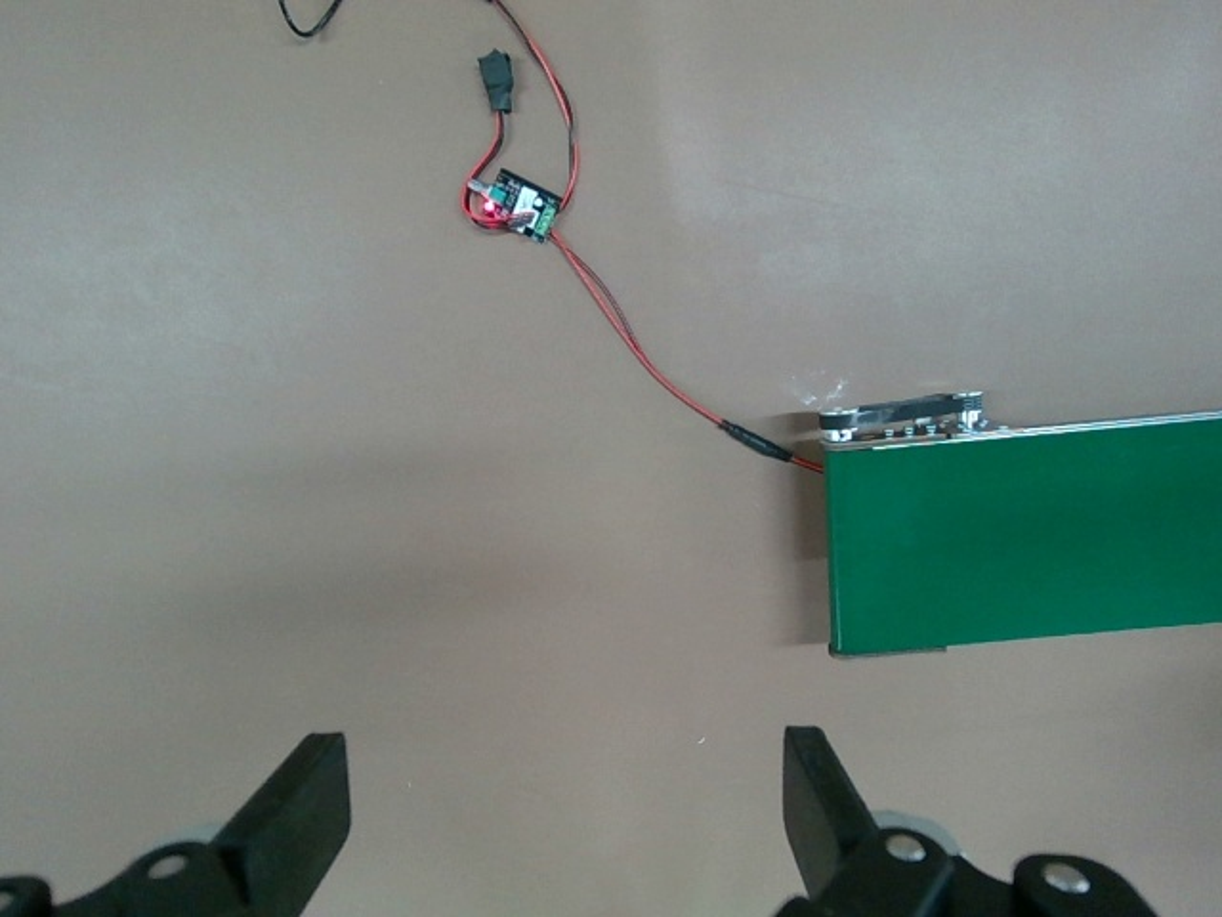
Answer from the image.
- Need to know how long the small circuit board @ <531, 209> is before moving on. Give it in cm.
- It's 5.0 cm long.
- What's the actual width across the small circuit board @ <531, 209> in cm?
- 3.4 cm, roughly.
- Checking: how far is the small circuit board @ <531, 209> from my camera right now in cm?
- 52.7 cm from the camera.
